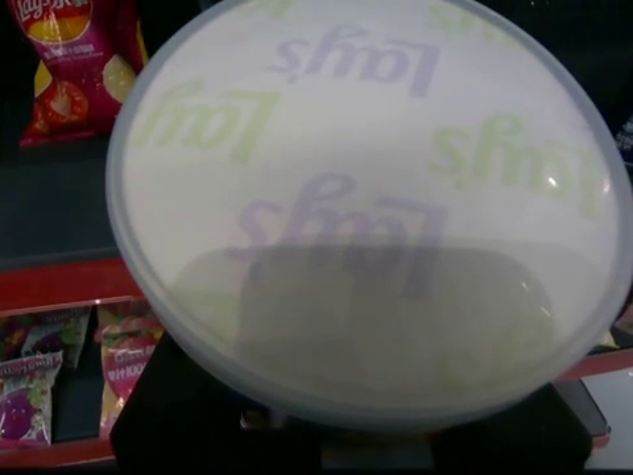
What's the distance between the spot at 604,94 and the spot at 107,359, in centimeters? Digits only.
80.6

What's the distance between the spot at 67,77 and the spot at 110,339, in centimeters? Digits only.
44.5

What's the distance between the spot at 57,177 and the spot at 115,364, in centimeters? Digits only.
37.3

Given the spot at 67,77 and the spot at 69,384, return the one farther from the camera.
spot at 69,384

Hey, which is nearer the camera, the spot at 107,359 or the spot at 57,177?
spot at 57,177

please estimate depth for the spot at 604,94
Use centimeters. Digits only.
56.3

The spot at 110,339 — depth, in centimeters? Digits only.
69.4

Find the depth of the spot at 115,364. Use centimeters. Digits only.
66.8

